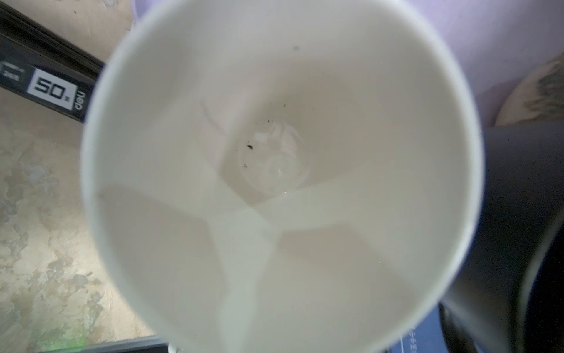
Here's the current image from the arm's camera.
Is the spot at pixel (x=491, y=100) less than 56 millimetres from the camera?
No
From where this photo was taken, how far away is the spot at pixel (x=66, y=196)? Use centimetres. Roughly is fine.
I'd estimate 15 centimetres.
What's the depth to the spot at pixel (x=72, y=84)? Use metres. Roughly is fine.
Its depth is about 0.11 metres.
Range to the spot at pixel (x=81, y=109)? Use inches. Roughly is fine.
Approximately 4 inches.
